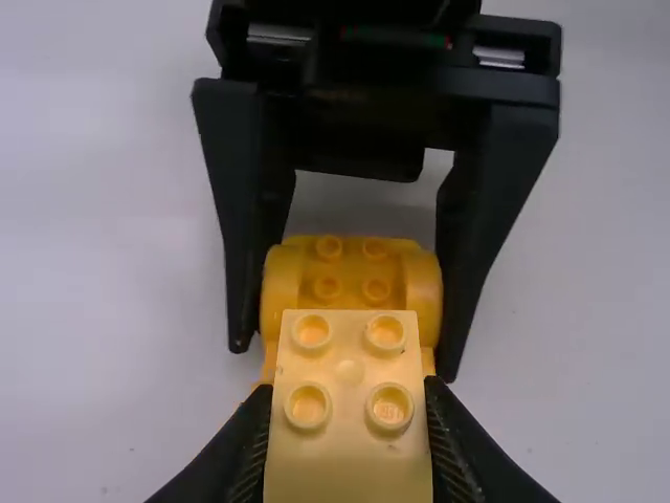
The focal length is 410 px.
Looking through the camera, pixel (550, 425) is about 13 cm away.
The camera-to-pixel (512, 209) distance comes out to 11 cm.
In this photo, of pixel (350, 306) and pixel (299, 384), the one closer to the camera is pixel (299, 384).
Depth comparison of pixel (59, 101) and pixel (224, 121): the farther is pixel (59, 101).
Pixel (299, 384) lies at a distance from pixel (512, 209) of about 7 cm.
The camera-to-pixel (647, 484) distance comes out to 12 cm.
